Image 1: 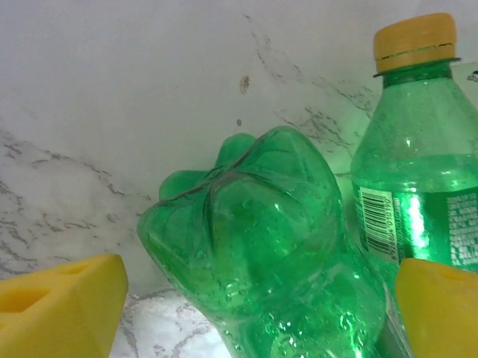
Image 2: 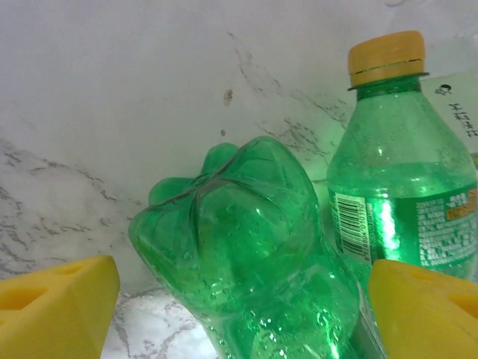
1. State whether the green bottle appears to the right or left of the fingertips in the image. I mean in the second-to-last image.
right
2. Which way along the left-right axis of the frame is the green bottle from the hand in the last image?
right
